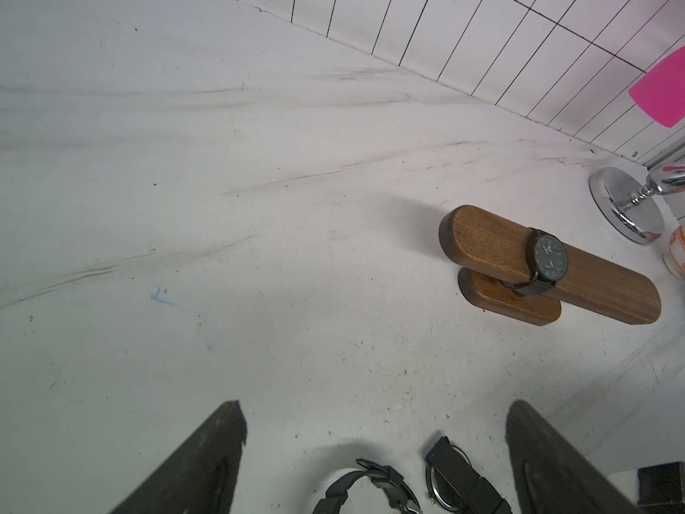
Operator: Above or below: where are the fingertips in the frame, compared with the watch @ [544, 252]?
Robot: below
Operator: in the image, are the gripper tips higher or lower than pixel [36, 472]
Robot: higher
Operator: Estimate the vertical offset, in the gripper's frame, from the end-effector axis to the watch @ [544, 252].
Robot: 4.3 cm down
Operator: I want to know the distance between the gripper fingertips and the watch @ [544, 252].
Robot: 23.6 cm
